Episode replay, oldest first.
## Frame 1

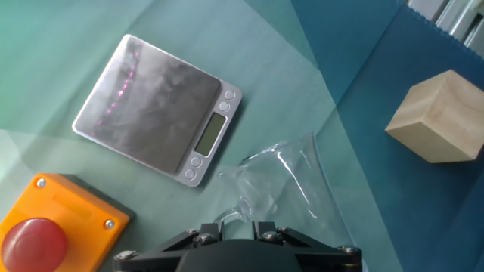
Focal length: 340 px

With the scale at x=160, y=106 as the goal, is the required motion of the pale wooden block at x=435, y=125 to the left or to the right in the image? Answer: left
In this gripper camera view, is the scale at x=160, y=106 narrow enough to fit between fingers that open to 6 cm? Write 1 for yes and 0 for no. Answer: 0
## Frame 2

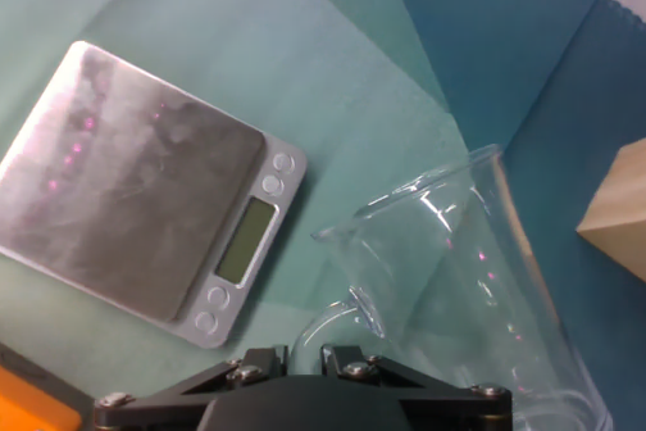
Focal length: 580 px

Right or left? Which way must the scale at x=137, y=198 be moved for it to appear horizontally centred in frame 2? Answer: right
